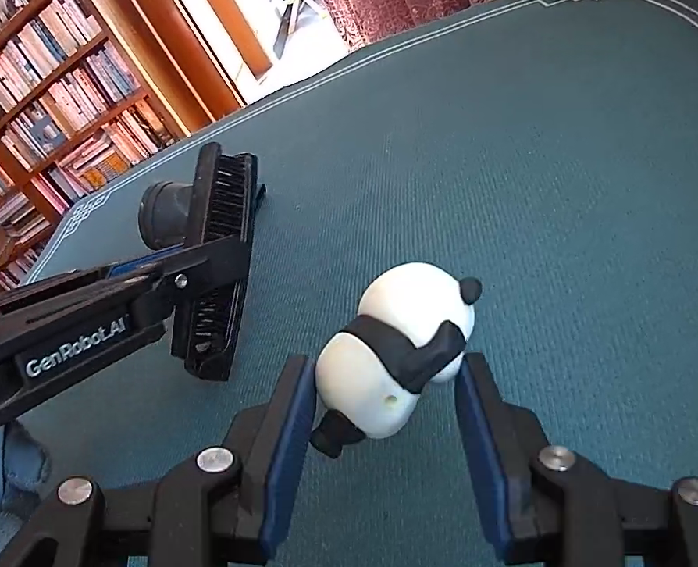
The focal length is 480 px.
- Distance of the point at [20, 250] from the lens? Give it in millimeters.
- 1902 millimeters
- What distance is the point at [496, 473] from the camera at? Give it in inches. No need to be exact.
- 3 inches
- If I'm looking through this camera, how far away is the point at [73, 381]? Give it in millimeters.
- 108 millimeters
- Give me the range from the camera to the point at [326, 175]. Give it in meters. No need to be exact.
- 0.32 meters
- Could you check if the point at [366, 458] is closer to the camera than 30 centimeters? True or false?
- true
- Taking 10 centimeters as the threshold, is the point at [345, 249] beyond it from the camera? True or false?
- true
